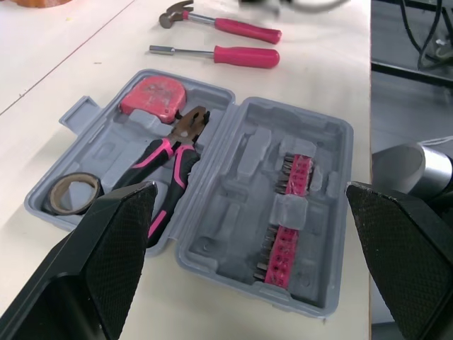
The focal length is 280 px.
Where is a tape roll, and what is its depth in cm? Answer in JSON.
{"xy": [52, 205], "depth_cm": 22.3}
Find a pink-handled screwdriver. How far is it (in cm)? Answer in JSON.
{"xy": [263, 58], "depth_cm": 36.1}
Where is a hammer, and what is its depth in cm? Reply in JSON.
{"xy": [178, 12], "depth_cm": 41.9}
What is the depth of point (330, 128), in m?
0.291
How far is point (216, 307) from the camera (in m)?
0.189
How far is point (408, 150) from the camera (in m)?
0.364
